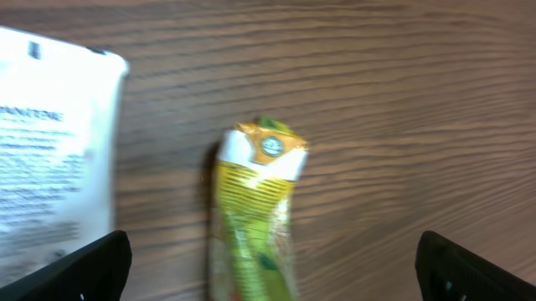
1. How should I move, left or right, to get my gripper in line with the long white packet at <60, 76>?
left
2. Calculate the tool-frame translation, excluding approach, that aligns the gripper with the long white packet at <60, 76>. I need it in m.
0.097 m left, then 0.048 m up
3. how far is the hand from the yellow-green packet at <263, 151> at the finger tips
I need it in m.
~0.049 m
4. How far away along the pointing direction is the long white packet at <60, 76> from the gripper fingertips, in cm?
~5.9 cm
